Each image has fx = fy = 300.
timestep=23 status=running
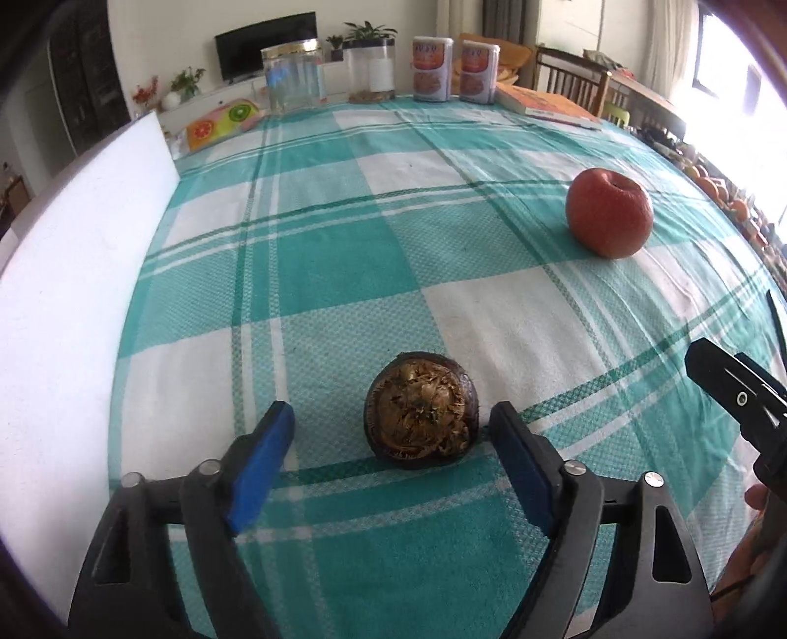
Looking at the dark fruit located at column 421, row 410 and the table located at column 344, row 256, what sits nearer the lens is the dark fruit.
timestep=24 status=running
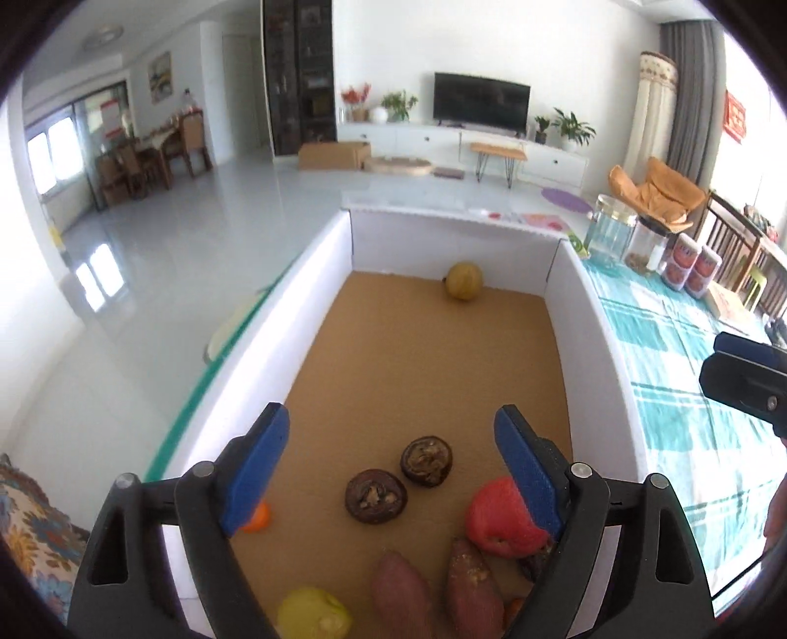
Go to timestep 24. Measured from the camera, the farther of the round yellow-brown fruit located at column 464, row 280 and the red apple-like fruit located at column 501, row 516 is the round yellow-brown fruit.
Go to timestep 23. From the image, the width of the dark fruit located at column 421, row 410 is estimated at 40 mm.
